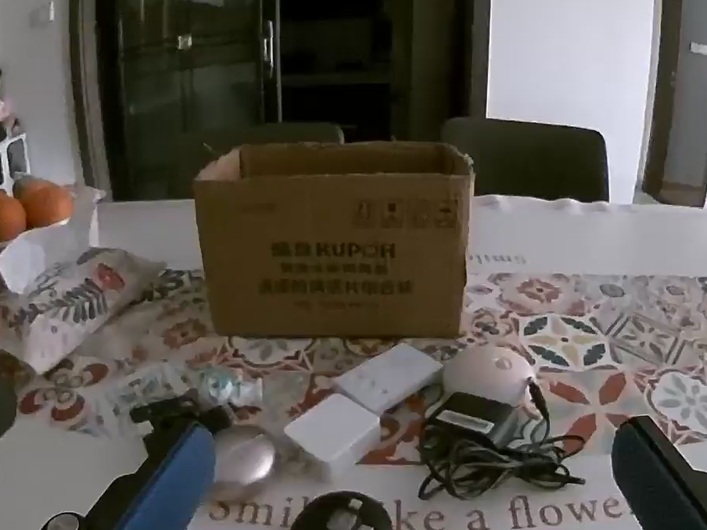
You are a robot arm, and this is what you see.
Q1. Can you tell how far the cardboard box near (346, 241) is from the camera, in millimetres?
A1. Estimated at 389 millimetres.

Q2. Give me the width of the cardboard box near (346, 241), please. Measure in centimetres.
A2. I'd say 22.6 centimetres.

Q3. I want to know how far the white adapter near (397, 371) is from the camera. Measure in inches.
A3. 14.6 inches, roughly.

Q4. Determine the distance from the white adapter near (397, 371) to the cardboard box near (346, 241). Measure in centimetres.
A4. Approximately 11.3 centimetres.

